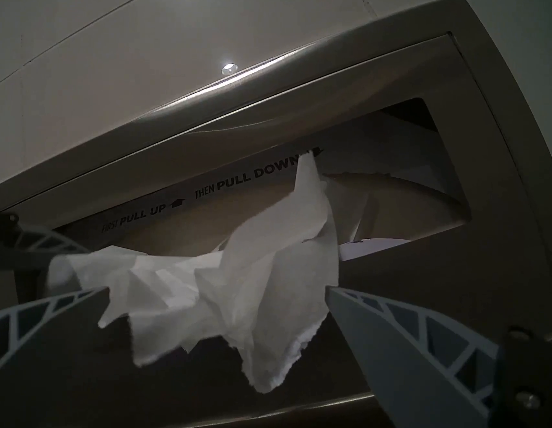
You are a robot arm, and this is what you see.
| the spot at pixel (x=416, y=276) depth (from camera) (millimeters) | 174 |
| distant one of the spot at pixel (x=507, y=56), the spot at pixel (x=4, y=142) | spot at pixel (x=4, y=142) |
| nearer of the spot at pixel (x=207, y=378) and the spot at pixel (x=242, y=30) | spot at pixel (x=207, y=378) |
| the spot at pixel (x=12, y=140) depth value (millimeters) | 240 |
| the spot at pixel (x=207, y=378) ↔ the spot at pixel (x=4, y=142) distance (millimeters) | 278 |
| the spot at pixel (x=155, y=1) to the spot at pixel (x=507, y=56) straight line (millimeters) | 267 |
